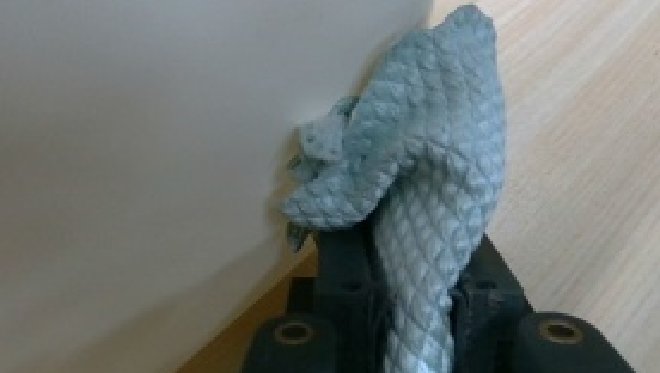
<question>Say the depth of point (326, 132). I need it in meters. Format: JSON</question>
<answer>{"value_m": 0.091}</answer>
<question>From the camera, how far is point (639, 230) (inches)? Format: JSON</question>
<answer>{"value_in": 5.2}</answer>
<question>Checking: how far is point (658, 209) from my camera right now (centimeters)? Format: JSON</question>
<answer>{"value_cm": 13.6}</answer>
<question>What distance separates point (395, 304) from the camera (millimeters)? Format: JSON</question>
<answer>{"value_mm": 80}</answer>
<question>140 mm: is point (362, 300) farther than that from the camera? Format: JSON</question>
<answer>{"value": false}</answer>
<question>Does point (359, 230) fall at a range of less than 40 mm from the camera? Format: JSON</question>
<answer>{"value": false}</answer>
